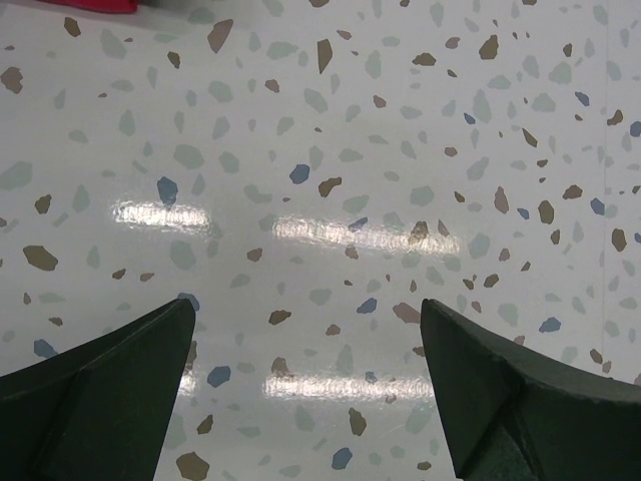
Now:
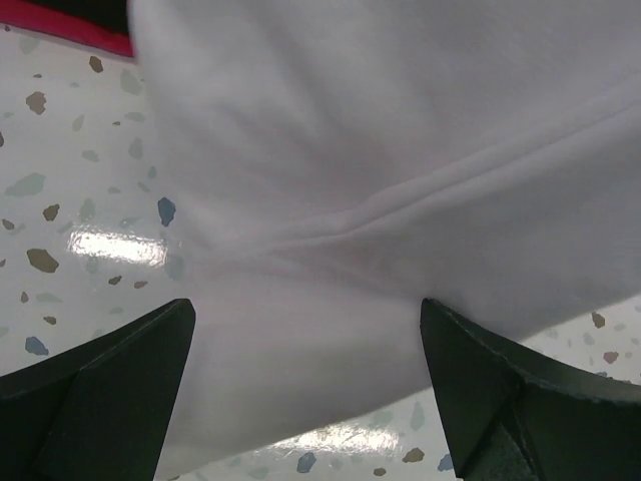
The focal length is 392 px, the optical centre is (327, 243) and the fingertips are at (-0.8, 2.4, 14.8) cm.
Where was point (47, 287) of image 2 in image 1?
[49, 286]
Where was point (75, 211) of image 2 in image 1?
[69, 201]
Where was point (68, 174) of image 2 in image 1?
[56, 160]
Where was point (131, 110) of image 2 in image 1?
[118, 78]
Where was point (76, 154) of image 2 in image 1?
[63, 136]
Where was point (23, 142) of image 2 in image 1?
[4, 127]
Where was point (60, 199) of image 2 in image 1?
[51, 189]
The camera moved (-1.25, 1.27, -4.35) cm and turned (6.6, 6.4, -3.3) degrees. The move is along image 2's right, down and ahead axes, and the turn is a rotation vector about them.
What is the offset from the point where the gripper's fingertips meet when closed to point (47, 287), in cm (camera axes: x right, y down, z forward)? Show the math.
In image 1: (49, 286)
Lens distortion: small
Corrected for the turn = (49, 286) rotated by (-6.6, -6.4, 3.3) degrees = (-33, 319)
Parallax in x = -33 − 47 = -80 px
Pixels from centre = -33 − 327 = -360 px
Depth = (focal length × move right − pixels from centre × move ahead) / parallax = (392 × (-1.25) − (-360) × (-4.35)) / (-80) = (-490 − 1566) / (-80) = -2056 / (-80) = 25.7 cm
Right of the camera ≈ -18.6 cm
Down from the camera ≈ 2.9 cm
From the fingertips = (right, down, depth) − fingertips = (-18.6, 2.9, 25.7) − (-0.8, 2.4, 14.8) = (-17.8, 0.5, 10.9) cm
Would the fingertips close on that exact spot? no
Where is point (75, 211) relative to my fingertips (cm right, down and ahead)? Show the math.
In image 1: (69, 201)
Lens distortion: small
Corrected for the turn = (69, 201) rotated by (-6.6, -6.4, 3.3) degrees = (5, 227)
Parallax in x = 5 − 75 = -70 px
Pixels from centre = 5 − 327 = -322 px
Depth = (focal length × move right − pixels from centre × move ahead) / parallax = (392 × (-1.25) − (-322) × (-4.35)) / (-70) = (-490 − 1400.7) / (-70) = -1890.7 / (-70) = 27.0 cm
Right of the camera ≈ -17.6 cm
Down from the camera ≈ -2.2 cm
From the fingertips = (right, down, depth) − fingertips = (-17.6, -2.2, 27.0) − (-0.8, 2.4, 14.8) = (-16.8, -4.6, 12.2) cm
Would the fingertips close on that exact spot? no
